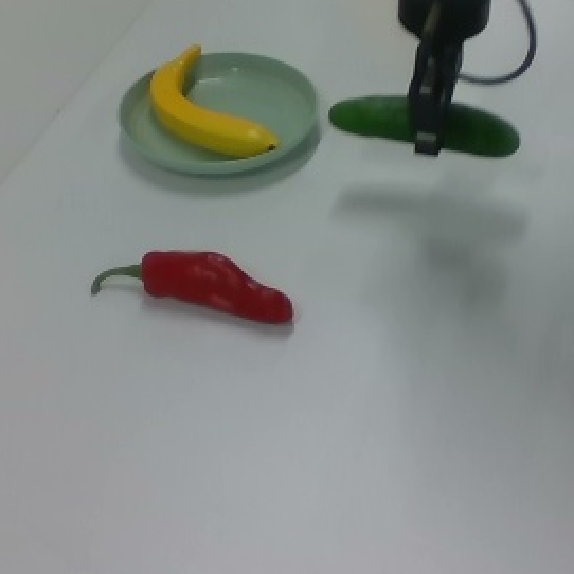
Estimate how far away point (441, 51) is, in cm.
103.4
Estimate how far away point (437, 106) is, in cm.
103.6
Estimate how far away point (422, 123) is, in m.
1.070
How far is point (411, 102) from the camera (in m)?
1.041
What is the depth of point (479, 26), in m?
1.029
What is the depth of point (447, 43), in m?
1.028
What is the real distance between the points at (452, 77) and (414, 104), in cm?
4.7
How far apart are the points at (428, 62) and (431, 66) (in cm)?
0.4
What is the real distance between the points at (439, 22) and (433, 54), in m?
0.031
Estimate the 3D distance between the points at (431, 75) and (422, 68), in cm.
1.1
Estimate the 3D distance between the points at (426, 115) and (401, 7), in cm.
9.0
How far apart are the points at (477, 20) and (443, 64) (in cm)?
4.5
